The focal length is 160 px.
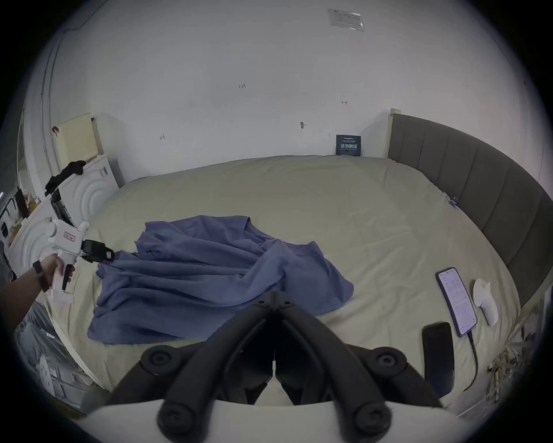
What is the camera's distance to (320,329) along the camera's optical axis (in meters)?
0.062

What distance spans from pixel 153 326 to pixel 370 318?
363 mm

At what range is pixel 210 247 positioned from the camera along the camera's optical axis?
0.970 ft

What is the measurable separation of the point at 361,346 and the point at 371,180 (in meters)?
0.579

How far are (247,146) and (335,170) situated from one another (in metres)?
0.586

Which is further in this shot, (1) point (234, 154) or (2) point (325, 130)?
(1) point (234, 154)

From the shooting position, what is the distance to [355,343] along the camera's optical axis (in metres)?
0.184

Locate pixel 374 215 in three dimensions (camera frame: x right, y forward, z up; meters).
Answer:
(0.274, 0.406, 0.019)

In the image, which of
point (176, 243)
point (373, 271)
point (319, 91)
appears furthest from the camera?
point (319, 91)

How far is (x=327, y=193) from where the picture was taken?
512 mm

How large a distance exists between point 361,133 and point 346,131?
105 millimetres

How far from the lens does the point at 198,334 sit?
191 millimetres

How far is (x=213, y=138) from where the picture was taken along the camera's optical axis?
0.921 meters

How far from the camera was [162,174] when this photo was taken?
41.51 inches

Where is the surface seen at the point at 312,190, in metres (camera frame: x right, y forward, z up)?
(0.122, 0.536, 0.104)

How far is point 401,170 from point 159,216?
1070 mm

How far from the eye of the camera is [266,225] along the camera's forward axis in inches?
16.25

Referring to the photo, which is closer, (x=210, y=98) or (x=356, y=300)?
(x=356, y=300)

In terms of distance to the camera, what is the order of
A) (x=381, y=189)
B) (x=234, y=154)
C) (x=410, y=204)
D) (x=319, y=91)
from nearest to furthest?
(x=410, y=204) < (x=381, y=189) < (x=319, y=91) < (x=234, y=154)

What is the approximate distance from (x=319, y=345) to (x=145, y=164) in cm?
152.2

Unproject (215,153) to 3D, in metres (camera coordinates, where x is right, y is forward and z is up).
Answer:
(-0.403, 0.979, 0.457)

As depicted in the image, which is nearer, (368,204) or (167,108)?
(368,204)

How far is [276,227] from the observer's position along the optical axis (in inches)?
15.96
